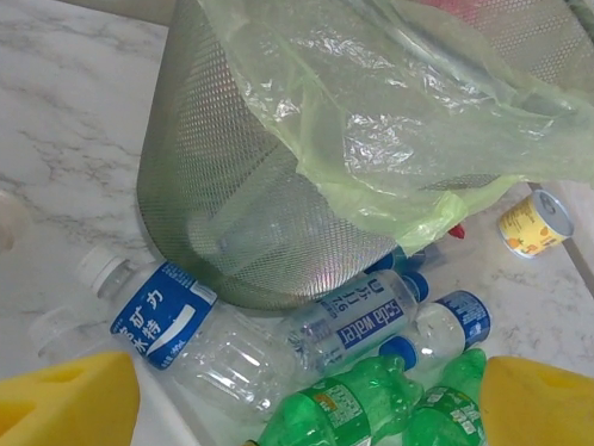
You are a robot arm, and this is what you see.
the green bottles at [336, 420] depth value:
31.1 cm
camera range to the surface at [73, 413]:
7.1 cm
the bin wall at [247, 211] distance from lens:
27.9 cm
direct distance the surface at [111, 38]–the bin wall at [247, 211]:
33.3 cm
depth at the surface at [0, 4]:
45.4 cm
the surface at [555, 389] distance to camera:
7.4 cm
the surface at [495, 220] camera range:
64.9 cm
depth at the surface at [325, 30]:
16.1 cm
